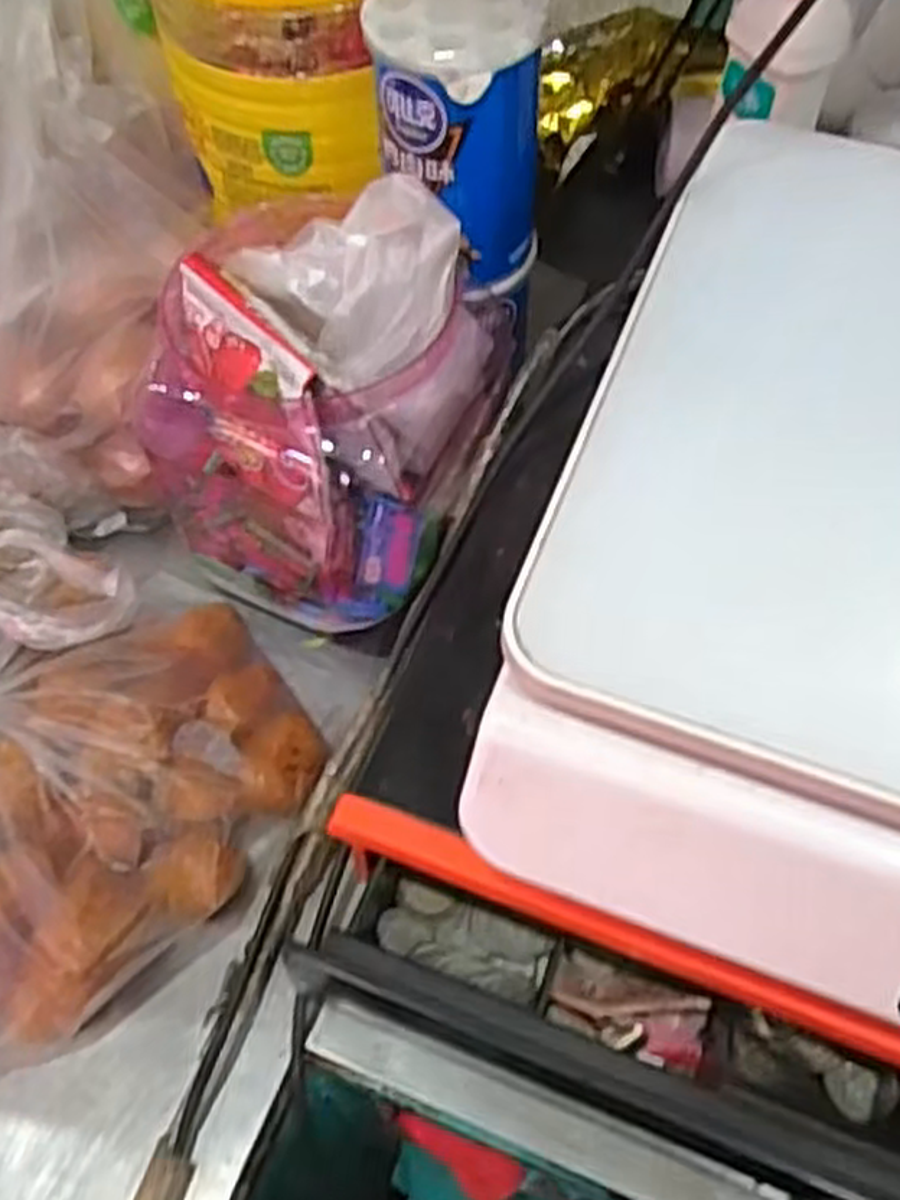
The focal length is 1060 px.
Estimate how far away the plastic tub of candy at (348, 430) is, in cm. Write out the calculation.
Endpoints: (326, 198), (326, 632)
True size ~ 18.5 cm
Apparent size = 632 - 198 = 434 px
Distance from the camera = focal length * true size / apparent size = 1060 * 18.5 / 434 = 45.2 cm
